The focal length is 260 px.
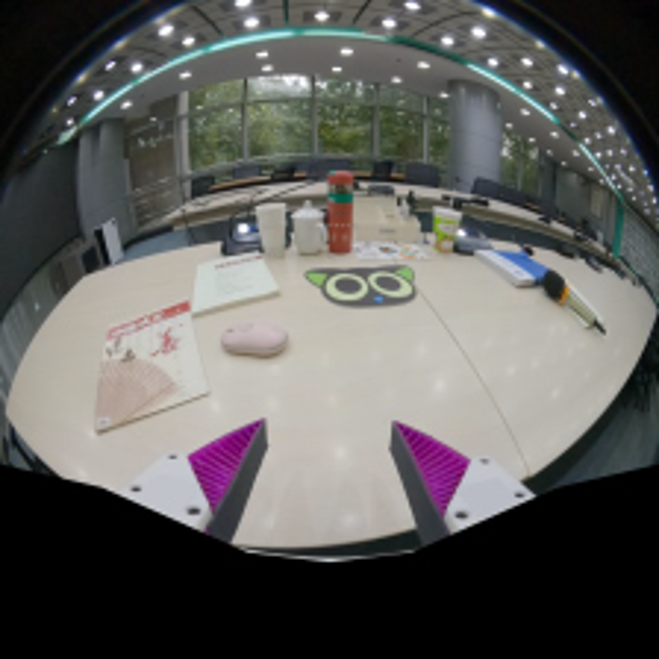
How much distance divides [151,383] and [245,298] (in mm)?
242

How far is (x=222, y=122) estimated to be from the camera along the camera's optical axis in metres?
3.373

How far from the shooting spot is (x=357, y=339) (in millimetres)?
395

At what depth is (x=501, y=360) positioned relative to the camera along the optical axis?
1.152 ft

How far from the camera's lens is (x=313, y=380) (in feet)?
1.085

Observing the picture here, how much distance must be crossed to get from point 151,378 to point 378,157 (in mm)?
5828

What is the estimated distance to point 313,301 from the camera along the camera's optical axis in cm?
48.2

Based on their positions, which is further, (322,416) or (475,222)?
(475,222)

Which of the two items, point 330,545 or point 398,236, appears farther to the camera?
point 398,236

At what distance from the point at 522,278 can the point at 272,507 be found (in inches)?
29.44

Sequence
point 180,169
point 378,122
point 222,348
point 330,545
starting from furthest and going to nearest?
point 378,122 > point 180,169 > point 222,348 > point 330,545

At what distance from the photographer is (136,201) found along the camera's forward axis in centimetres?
366.2

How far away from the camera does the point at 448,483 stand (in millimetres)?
87

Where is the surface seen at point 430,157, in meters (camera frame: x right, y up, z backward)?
(2.360, 3.999, -4.666)

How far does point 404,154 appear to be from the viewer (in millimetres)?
4597

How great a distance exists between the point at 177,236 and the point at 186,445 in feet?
14.651

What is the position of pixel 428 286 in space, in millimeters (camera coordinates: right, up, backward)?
(216, 92, -535)

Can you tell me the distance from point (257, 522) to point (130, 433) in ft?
0.684

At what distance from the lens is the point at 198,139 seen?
3472 mm

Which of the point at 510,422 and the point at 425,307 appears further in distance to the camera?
the point at 425,307

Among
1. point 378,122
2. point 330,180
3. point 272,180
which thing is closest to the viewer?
point 330,180

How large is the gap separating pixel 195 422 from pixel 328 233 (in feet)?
1.833

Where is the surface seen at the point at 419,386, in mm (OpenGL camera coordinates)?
(117, -76, -319)
